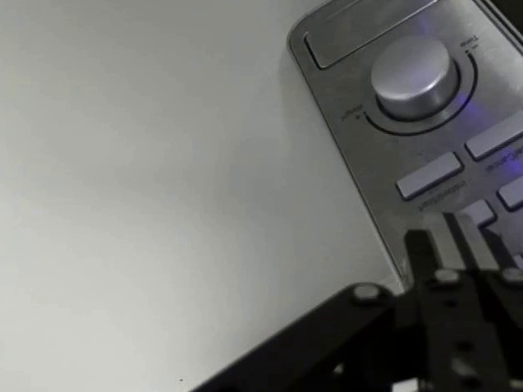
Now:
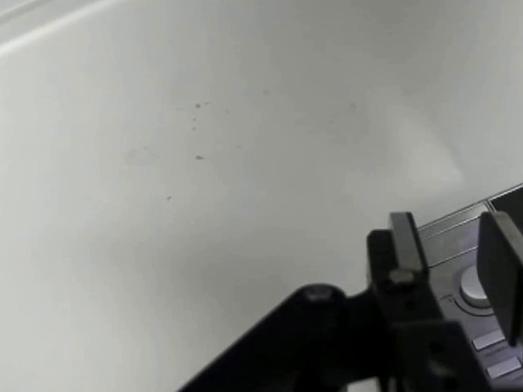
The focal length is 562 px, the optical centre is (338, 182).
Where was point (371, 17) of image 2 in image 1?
out of view
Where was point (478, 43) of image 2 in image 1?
out of view
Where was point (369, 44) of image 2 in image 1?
out of view
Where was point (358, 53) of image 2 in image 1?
out of view
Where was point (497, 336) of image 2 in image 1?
[445, 166]
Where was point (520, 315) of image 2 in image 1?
on the gripper
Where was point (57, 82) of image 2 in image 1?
out of view
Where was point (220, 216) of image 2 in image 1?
out of view
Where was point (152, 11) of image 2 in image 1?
out of view
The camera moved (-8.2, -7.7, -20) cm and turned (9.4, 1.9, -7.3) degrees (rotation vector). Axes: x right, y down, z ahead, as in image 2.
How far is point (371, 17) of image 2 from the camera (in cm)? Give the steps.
Match in image 1: out of view, so can't triangulate
Depth by eye ≈ 34.0 cm
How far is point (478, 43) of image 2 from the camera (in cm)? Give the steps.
Match in image 1: out of view, so can't triangulate
Depth by eye ≈ 37.4 cm
